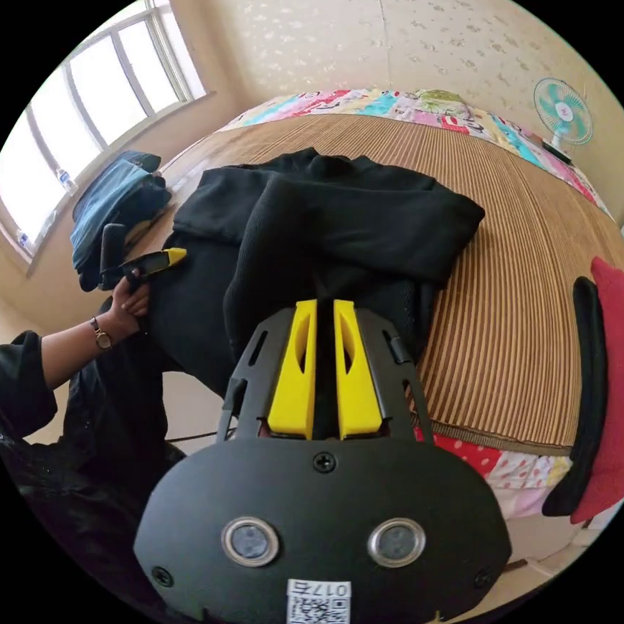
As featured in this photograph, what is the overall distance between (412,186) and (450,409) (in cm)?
35.8

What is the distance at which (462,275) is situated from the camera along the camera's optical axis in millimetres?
230

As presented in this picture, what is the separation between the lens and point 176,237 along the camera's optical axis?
0.364 m

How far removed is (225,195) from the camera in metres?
0.348

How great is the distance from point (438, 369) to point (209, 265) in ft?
1.205

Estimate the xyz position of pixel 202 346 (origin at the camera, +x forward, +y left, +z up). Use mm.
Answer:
(262, 157, -49)

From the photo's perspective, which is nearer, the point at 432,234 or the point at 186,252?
the point at 432,234

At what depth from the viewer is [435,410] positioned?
6.88 inches

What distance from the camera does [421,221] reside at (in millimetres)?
227

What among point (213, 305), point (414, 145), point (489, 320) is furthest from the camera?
point (414, 145)

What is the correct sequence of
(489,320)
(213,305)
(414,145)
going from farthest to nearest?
(414,145) → (213,305) → (489,320)

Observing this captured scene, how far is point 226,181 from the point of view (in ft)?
1.176

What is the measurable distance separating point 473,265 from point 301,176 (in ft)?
1.191

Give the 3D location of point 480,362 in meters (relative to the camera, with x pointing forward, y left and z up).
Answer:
(0.181, -0.197, -0.060)

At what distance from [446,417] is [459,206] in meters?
0.280

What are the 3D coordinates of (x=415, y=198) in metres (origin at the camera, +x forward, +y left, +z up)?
(0.249, -0.154, 0.172)

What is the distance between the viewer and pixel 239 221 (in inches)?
12.23

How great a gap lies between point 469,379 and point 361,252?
0.651ft

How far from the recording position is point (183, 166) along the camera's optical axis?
0.720 m

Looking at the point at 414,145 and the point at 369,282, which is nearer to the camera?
the point at 369,282

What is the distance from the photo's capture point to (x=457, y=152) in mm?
372

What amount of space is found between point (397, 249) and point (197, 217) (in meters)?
0.372
